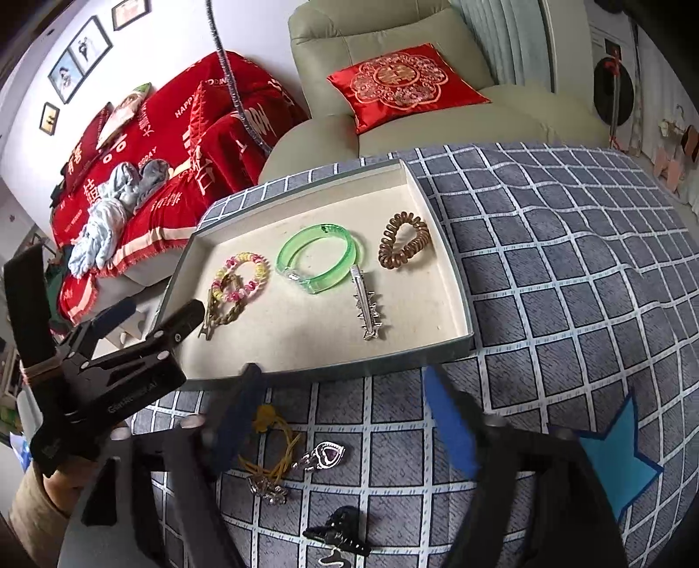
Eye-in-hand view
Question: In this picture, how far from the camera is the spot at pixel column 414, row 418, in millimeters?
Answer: 152 millimeters

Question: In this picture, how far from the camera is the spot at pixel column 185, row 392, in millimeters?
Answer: 221 millimeters

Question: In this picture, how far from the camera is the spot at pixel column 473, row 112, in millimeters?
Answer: 513 millimeters

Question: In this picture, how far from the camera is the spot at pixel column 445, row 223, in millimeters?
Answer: 230 millimeters

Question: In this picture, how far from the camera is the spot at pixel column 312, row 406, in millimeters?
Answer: 178 millimeters

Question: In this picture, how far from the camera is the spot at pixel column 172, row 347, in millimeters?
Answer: 137 millimeters

